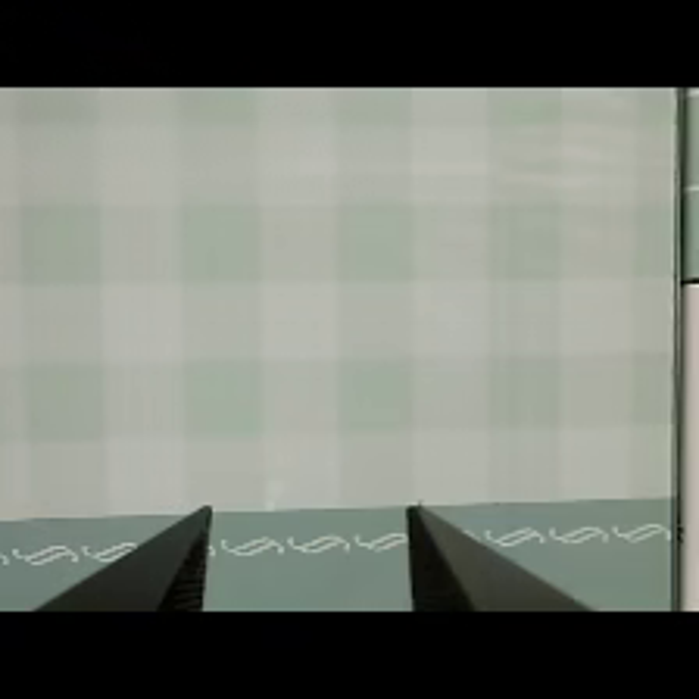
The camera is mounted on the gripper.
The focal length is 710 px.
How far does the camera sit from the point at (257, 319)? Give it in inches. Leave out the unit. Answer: 14.7
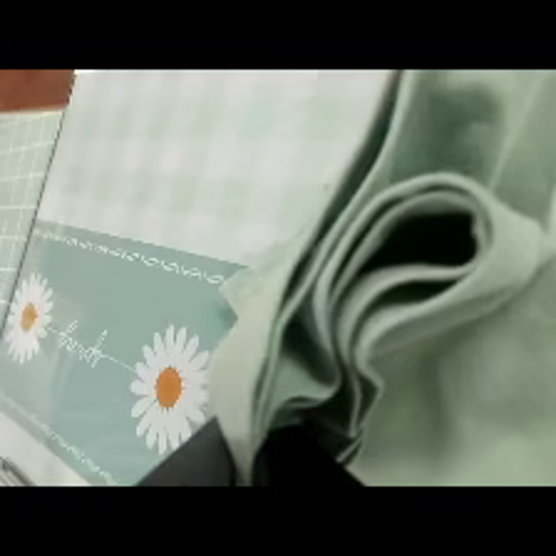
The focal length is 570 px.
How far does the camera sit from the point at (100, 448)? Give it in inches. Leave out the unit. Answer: 23.7
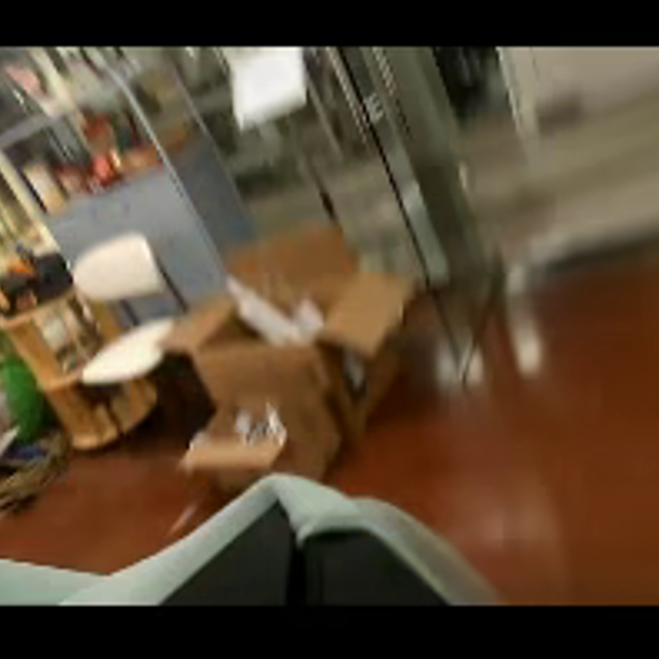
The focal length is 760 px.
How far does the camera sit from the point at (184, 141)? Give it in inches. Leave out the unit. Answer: 121.1
